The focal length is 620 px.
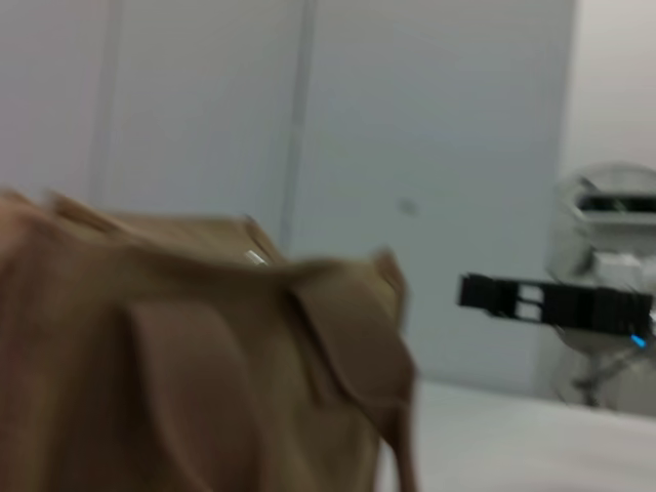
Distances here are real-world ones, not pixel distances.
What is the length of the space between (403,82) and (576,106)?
1.457 metres

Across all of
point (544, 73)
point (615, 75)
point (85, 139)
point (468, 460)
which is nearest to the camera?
point (468, 460)

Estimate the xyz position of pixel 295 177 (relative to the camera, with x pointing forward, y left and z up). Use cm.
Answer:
(116.3, 4.8, 13.3)

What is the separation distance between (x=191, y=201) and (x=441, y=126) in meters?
0.445

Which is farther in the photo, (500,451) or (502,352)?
(502,352)

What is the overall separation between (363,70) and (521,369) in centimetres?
58.2

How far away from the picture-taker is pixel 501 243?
3.452 feet

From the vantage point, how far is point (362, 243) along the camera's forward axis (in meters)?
1.122

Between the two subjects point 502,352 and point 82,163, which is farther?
point 502,352

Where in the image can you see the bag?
(196,360)

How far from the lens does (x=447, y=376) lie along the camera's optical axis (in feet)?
3.503

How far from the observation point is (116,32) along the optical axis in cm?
75.9

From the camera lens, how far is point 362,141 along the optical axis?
111.3 cm

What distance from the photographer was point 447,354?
1.076 meters

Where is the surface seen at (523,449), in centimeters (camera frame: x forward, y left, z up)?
(67.6, -21.7, -21.6)

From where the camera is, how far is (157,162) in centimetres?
85.1

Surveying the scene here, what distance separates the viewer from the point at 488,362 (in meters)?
1.060

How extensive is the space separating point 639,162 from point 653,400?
0.906 metres
